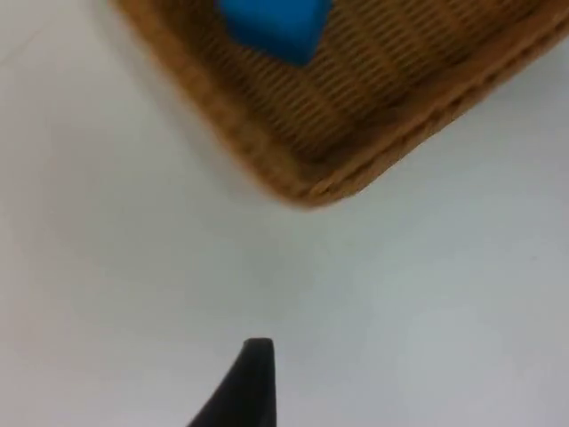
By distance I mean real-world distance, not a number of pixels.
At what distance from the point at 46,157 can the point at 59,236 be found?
4.9 centimetres

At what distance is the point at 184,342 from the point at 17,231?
0.121m

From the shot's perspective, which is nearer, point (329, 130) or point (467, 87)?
point (467, 87)

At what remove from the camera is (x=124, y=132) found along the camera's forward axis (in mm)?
341

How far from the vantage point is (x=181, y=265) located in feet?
1.100

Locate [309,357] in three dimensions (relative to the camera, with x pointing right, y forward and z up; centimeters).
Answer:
(1.3, 33.3, -8.2)

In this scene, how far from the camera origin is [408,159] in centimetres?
34.9

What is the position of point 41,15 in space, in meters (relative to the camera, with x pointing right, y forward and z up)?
(-0.155, 0.346, 0.131)

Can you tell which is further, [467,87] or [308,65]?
[308,65]

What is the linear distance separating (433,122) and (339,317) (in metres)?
0.130

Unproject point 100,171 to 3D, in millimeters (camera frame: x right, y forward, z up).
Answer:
(-116, 338, 32)

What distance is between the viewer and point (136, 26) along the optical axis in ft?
0.936

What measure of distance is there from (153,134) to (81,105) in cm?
4.8

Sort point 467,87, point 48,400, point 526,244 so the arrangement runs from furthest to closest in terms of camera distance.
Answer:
1. point 526,244
2. point 48,400
3. point 467,87

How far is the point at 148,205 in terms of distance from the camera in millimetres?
338

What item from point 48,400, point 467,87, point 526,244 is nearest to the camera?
point 467,87

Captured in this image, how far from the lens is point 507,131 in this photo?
354 mm

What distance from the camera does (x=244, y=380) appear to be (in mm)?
96

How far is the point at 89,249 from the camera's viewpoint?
1.094ft

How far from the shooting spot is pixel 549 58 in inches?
14.19

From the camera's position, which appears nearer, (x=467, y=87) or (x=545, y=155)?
(x=467, y=87)

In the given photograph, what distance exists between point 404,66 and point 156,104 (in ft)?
0.513

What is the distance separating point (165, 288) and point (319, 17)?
0.180 metres
